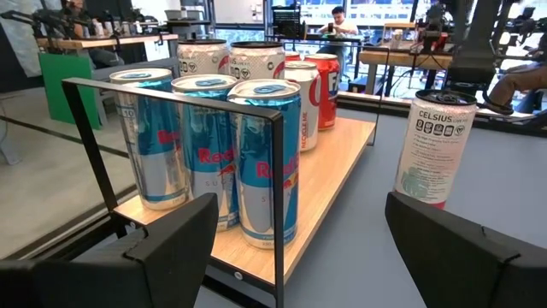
Question: How far in the gripper's pointing direction does the white can near 301,69 lie beyond the fingertips? Use a full sentence.
Answer: The fingertips would draw level with the white can near 301,69 after a forward move of 11.4 in.

Question: how much to nudge the hand left or right for the red can near 326,60
Use a full sentence.
Answer: Measured sideways from the fingers, the position of the red can near 326,60 is 2.6 in to the right.

Question: Along the gripper's forward direction, how far do the fingertips have left to the red can near 326,60? Use a full sentence.
Answer: Measured along the approach axis, the fingertips are short of the red can near 326,60 by 14.0 in.

Question: Is it an upward or downward move in the gripper's image to point at the white can near 301,69? Use a full sentence.
Answer: The gripper, to aim squarely at the white can near 301,69, must move in the image up.

Question: In the wrist image, what vertical offset does the red can near 326,60 have from the end effector's pointing axis? Use a full sentence.
Answer: According to the wrist camera, the red can near 326,60 sits relative to the claw's center line at 2.0 in up.

